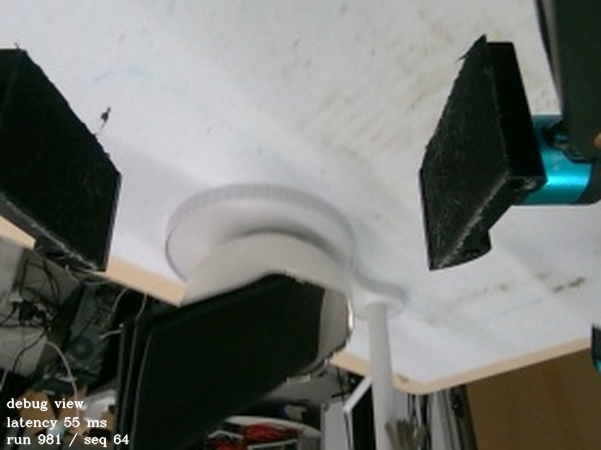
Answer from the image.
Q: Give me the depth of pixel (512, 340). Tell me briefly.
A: I'd estimate 57.7 cm.
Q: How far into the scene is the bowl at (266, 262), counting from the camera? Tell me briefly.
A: 32.6 cm or so.
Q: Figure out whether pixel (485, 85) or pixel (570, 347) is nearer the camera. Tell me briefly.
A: pixel (485, 85)
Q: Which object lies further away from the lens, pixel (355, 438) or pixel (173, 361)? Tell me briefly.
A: Probably pixel (355, 438).
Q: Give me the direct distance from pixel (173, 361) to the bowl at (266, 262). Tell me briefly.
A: ~9.8 cm
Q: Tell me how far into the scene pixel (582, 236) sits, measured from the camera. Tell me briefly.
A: Roughly 40.2 cm from the viewpoint.
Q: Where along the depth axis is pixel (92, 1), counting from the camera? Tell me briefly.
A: 24.3 cm or so.
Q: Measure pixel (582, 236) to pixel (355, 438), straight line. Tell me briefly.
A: Best guess: 113.0 cm.
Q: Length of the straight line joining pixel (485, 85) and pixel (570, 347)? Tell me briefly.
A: Roughly 67.8 cm in a straight line.
